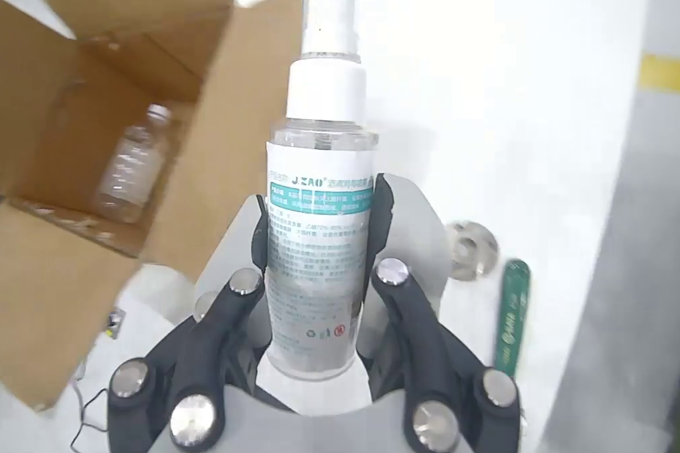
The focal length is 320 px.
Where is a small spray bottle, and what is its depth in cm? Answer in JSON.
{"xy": [320, 152], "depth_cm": 9.6}
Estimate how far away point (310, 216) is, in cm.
10.1
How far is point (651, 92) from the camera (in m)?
0.759
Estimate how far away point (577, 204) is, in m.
0.268
